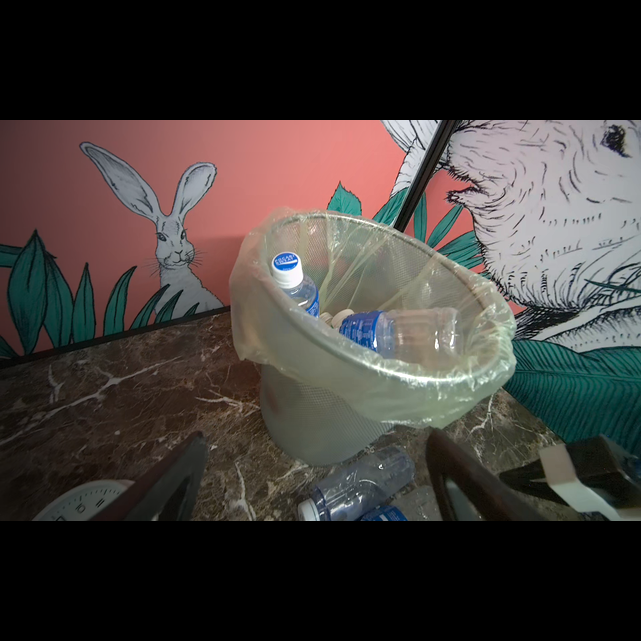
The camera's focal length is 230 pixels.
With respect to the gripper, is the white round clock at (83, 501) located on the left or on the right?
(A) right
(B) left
B
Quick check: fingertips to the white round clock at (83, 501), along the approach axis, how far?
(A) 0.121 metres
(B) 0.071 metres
B
